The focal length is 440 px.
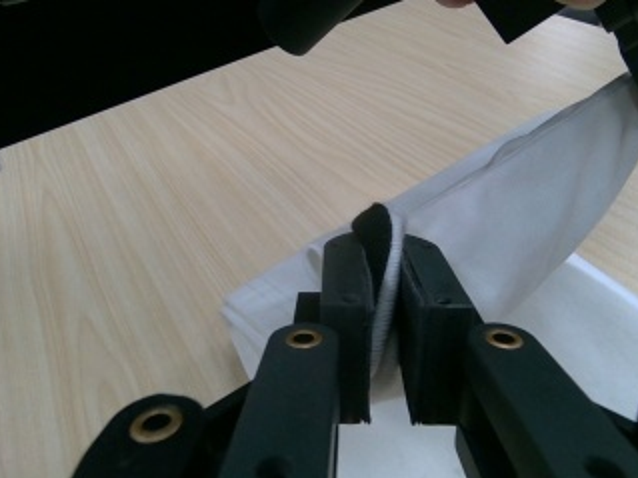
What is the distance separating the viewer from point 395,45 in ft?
1.495

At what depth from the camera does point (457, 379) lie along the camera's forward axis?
2.99 inches

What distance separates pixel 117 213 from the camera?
0.316 m

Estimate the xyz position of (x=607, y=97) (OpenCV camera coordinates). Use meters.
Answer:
(0.096, -0.047, 0.140)

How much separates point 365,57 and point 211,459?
0.445m

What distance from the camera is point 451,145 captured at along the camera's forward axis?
0.326 metres

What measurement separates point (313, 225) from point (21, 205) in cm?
22.9

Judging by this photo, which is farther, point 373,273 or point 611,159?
point 611,159

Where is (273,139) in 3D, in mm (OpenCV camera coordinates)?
(-37, -82, 359)

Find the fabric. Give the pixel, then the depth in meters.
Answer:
(515,211), 0.116 meters

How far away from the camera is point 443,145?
32.8cm

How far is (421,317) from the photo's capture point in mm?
75

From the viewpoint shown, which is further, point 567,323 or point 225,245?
point 225,245

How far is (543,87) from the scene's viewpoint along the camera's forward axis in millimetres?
370

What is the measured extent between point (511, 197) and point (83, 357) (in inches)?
8.95

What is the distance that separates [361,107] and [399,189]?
114mm

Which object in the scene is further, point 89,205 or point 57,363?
point 89,205

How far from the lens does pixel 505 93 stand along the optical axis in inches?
14.49
